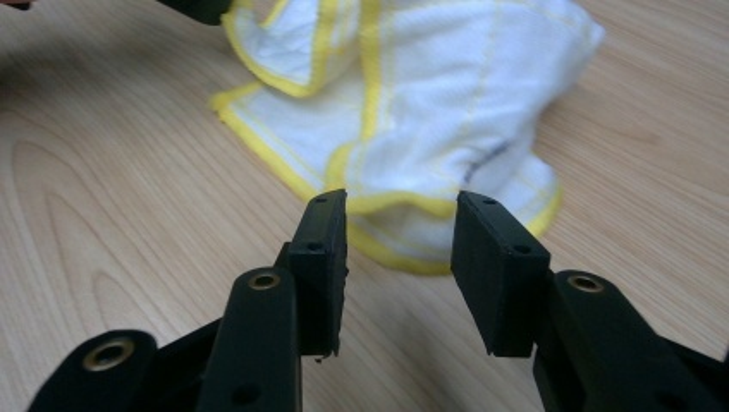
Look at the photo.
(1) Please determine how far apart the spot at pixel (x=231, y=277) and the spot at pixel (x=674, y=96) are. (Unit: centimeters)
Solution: 23.6 cm
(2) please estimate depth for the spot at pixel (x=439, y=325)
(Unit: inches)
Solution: 5.1 in
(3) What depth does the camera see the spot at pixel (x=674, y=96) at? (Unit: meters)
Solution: 0.195 m
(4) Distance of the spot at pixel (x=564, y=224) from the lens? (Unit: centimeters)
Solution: 15.3 cm
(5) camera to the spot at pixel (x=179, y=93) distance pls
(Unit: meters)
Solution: 0.191 m
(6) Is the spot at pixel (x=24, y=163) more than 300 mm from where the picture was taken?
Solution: no
